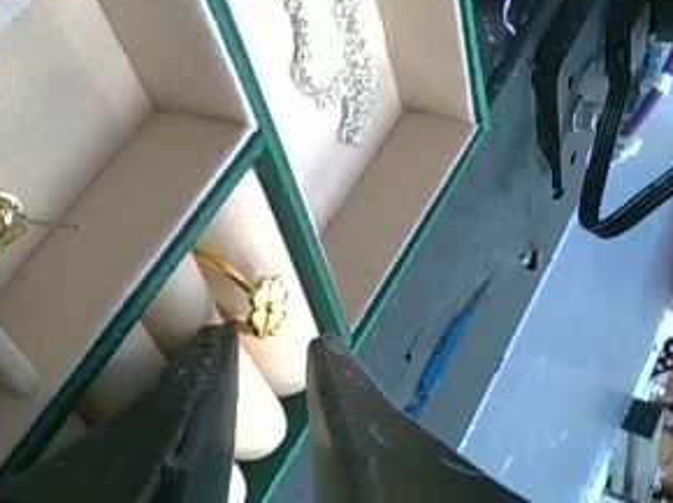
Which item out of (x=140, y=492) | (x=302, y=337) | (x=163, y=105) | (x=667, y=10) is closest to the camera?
(x=140, y=492)

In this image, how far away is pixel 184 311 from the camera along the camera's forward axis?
0.464 feet

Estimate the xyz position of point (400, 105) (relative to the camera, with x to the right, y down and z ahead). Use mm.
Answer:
(15, -35, 216)

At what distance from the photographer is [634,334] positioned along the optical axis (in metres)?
0.656

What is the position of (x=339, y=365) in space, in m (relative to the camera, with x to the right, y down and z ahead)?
(0.000, 0.015, 0.121)

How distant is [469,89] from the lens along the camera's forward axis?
20.4cm

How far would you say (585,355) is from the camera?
20.29 inches

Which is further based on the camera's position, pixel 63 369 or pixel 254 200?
pixel 254 200

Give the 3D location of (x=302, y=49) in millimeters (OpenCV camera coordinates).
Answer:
(-7, -38, 172)

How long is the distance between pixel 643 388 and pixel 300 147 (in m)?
0.666

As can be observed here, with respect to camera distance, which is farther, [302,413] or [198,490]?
[302,413]

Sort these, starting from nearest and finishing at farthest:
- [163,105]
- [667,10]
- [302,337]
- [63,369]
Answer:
1. [63,369]
2. [163,105]
3. [302,337]
4. [667,10]

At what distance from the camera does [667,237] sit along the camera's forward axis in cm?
64.4

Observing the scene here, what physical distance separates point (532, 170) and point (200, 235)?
220 mm

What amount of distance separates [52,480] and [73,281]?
4.6cm

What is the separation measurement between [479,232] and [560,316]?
0.152 meters

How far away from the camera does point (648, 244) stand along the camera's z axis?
0.591 meters

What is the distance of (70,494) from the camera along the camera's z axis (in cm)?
7.6

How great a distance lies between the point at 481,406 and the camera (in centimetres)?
35.6

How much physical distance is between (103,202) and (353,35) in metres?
0.079

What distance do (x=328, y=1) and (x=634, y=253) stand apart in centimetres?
42.6

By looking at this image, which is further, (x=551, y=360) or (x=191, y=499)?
(x=551, y=360)

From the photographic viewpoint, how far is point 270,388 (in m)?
0.172
